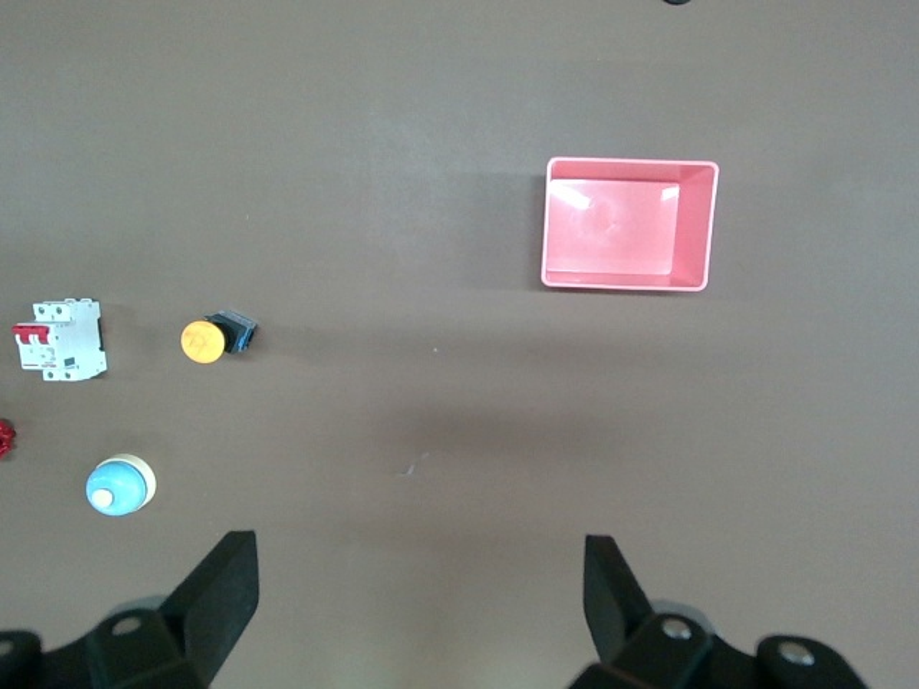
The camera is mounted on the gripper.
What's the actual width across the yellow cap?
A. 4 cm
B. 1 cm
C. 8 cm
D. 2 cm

A

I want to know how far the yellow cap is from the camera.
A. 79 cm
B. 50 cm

B

